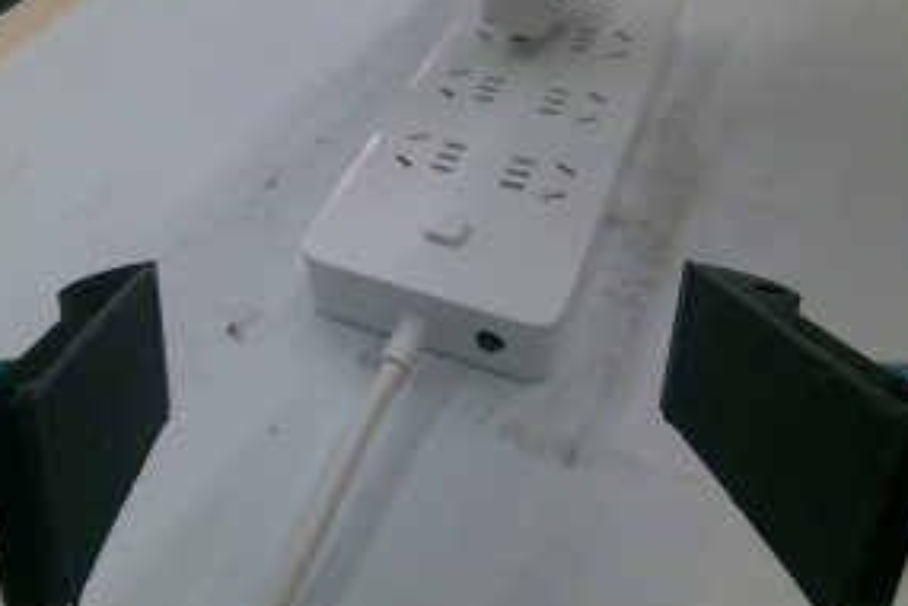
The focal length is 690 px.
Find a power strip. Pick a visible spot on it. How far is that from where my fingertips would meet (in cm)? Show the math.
Where the fingertips would meet: pixel (413, 342), depth ≈ 11.4 cm
Power strip: pixel (460, 224), depth ≈ 22.1 cm
Ahead = object depth − fingertip depth = 22.1 − 11.4 = 10.7 cm
Right of the fingertips ≈ 2.4 cm
Down from the fingertips ≈ -3.0 cm
Straight-line distance = √(ahead² + right² + down²) = √(10.7² + 2.4² + (-3.0)²) = 11.4 cm
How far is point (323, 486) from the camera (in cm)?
19.4
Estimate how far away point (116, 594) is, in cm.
19.0
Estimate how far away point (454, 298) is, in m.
0.205
